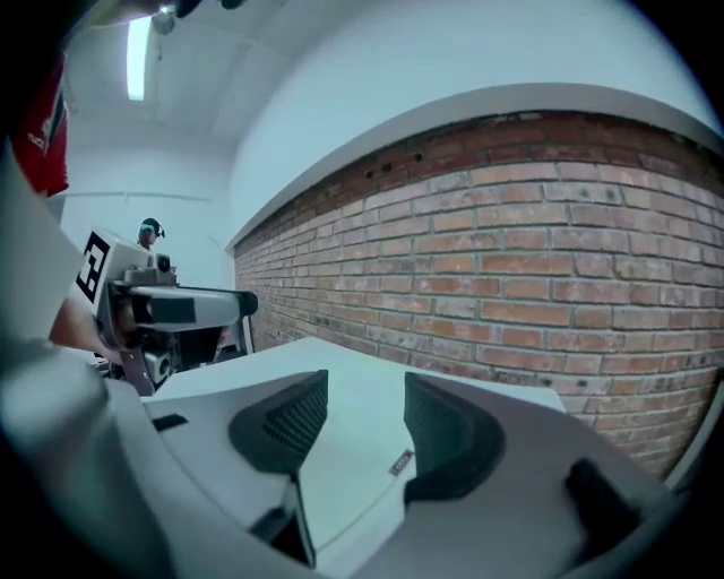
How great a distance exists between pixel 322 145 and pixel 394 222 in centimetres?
42.9

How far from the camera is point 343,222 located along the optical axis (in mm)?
697

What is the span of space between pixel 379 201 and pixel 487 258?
15.93 inches

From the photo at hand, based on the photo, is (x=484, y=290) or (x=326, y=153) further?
(x=326, y=153)

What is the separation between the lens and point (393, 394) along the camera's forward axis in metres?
0.349

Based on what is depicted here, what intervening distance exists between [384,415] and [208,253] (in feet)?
9.310

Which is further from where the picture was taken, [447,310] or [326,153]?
[326,153]

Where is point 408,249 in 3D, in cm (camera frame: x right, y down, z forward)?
(14.1, -13.5, 52.4)

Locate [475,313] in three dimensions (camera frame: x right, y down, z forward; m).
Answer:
(0.301, 0.059, 0.413)

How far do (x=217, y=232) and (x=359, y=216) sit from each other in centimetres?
251.8

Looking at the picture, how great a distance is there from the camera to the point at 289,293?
3.381 ft

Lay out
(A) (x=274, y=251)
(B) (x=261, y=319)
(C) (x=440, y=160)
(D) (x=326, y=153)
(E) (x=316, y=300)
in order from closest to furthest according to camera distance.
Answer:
(C) (x=440, y=160), (D) (x=326, y=153), (E) (x=316, y=300), (A) (x=274, y=251), (B) (x=261, y=319)

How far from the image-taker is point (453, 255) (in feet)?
1.457

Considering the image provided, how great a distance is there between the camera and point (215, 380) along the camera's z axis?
1.103 feet

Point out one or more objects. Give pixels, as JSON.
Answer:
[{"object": "small label", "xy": [402, 461]}]

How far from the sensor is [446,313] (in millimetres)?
464

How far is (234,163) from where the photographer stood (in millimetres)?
1749

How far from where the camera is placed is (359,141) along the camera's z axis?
465 mm
